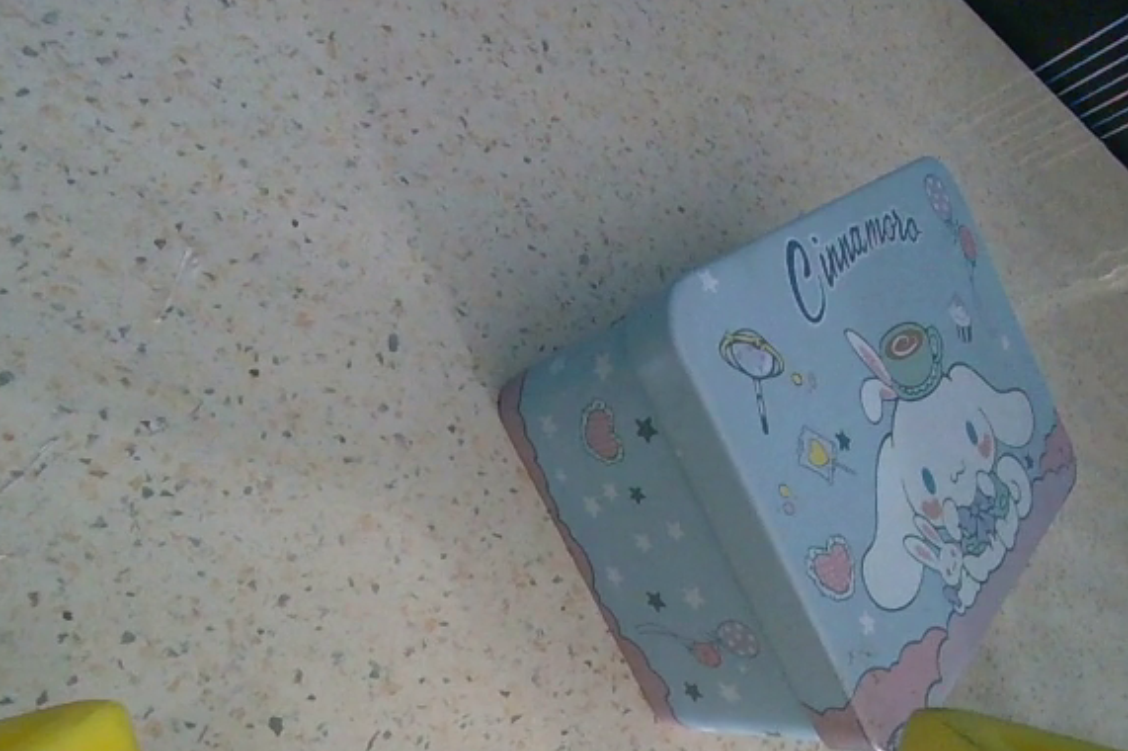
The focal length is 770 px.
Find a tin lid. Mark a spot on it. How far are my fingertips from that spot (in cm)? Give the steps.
Where the fingertips would meet: pixel (514, 746), depth ≈ 9.3 cm
Tin lid: pixel (884, 465), depth ≈ 20.7 cm
Forward = object depth - fingertip depth = 20.7 - 9.3 = 11.4 cm
Right of the fingertips ≈ 10.1 cm
Down from the fingertips ≈ -3.4 cm
Distance = √(forward² + right² + down²) = √(11.4² + 10.1² + (-3.4)²) = 15.6 cm
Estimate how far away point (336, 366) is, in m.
0.208
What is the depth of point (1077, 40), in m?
0.565
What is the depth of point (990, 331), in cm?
25.9
